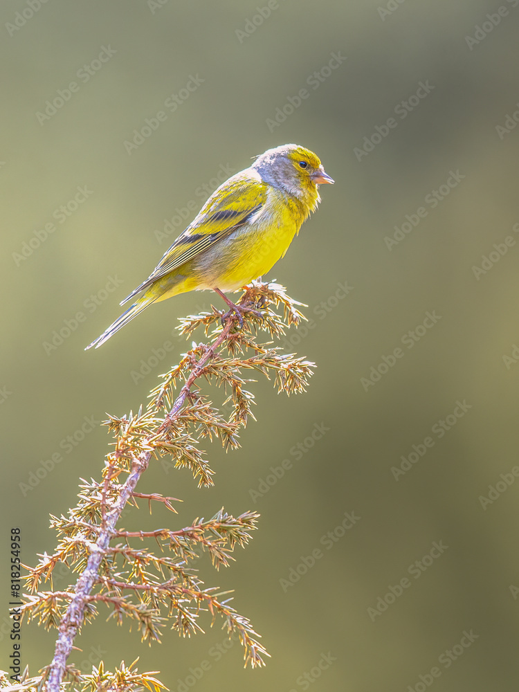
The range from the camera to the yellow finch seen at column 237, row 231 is 0.395 metres.
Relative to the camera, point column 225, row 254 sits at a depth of 0.390 metres.
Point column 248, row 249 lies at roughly 0.389 metres from the camera.
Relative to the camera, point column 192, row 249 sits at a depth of 0.393 metres.
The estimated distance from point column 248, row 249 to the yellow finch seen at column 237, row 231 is 0.011 metres.
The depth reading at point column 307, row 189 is 0.413 metres.
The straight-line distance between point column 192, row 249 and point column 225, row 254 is 0.014 metres.
